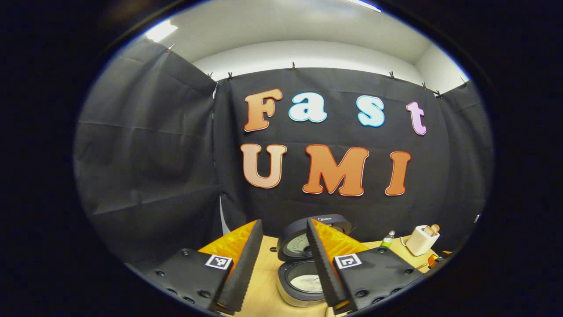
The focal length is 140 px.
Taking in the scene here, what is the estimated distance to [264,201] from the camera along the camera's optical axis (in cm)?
90.7

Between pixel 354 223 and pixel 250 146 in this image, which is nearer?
pixel 354 223

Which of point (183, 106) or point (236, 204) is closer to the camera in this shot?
point (183, 106)

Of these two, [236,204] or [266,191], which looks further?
[236,204]

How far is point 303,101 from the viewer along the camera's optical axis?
0.797m

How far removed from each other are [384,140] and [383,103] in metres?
0.275

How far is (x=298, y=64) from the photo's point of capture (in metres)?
0.825

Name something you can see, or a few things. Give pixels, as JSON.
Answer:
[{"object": "white wall", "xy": [308, 54]}, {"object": "ceiling light", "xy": [161, 31]}]

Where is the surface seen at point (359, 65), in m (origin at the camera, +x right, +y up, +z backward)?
(0.566, 0.803, -0.696)

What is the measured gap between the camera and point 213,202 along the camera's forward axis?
0.886 metres

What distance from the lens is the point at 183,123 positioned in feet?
2.259

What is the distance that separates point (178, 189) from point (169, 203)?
4.35 inches

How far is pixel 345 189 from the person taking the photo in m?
0.714

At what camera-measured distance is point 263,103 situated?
88.2 centimetres

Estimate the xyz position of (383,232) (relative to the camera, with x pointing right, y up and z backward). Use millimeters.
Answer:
(655, -528, -628)

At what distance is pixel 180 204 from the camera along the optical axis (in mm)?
609

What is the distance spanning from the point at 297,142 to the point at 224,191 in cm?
68.2

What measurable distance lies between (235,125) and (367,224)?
1190 mm
